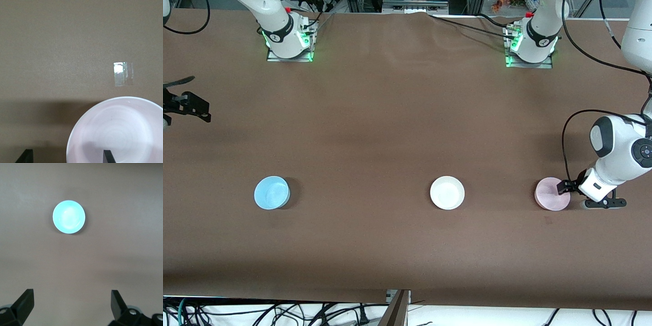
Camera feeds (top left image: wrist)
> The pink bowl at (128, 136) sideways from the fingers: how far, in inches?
Approximately 2.9 in to the right.
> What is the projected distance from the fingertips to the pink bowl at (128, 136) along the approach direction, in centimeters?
About 3.0 cm, forward only.
